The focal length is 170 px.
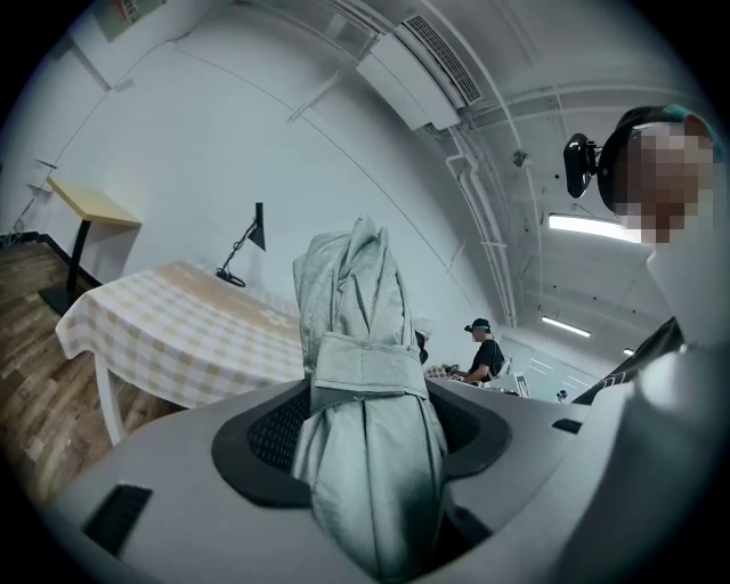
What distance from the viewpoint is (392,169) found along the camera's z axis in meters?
1.37

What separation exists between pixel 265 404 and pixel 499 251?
2.48 metres

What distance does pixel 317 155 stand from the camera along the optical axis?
107.0cm

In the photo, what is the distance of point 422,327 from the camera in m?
1.85

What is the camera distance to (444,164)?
1.61 meters

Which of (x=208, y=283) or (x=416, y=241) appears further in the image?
(x=416, y=241)

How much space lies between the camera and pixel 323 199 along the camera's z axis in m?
1.19

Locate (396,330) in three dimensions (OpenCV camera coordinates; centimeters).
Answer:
(1.9, 2.3, 10.3)

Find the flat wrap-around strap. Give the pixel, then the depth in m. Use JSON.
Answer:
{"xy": [366, 365], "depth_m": 0.090}

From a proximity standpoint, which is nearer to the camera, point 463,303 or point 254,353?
point 254,353

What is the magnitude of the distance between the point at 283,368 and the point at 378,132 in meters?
1.85

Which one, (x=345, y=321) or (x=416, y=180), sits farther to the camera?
(x=416, y=180)

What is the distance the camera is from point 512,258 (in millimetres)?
2090

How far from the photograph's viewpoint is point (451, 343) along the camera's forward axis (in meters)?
2.58

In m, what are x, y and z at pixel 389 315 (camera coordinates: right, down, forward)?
(0.015, 0.014, 0.106)

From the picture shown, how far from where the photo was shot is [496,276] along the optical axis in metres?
2.20

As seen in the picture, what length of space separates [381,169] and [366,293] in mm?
1639

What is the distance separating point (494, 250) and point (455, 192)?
86.7 cm
